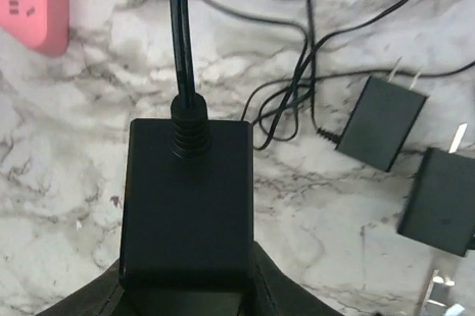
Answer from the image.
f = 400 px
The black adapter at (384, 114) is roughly 3.3 centimeters across.
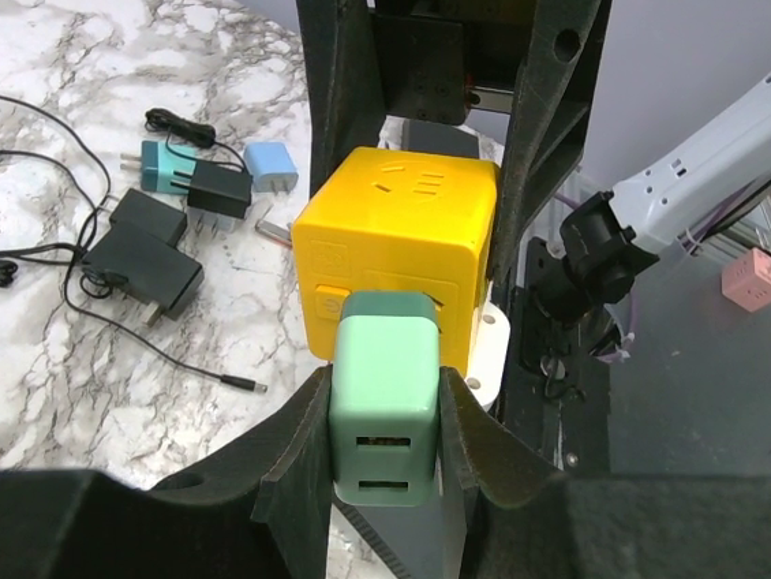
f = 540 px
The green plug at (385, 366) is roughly 2.4 centimeters across.
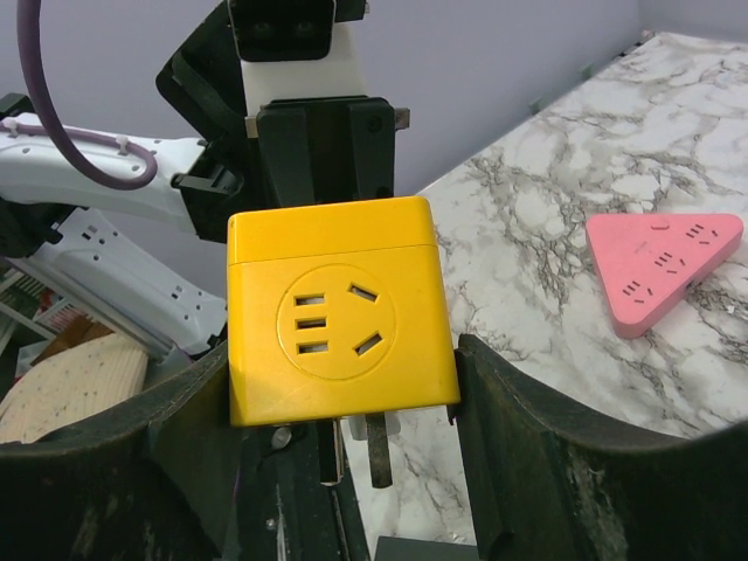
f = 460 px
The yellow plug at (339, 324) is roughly 5.7 centimeters across.
